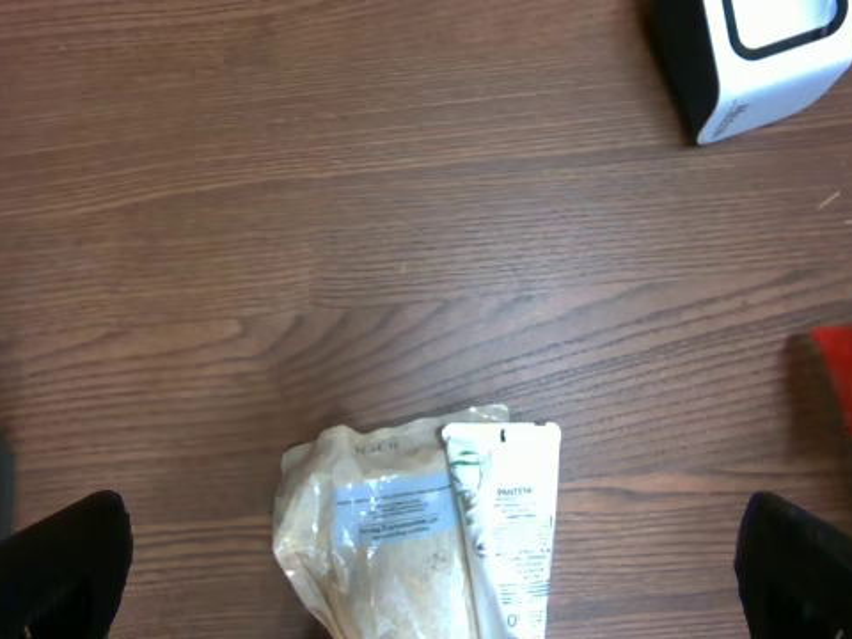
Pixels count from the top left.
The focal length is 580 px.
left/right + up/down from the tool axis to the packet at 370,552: left by 3.1cm, down by 18.8cm
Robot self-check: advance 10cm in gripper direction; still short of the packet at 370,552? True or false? true
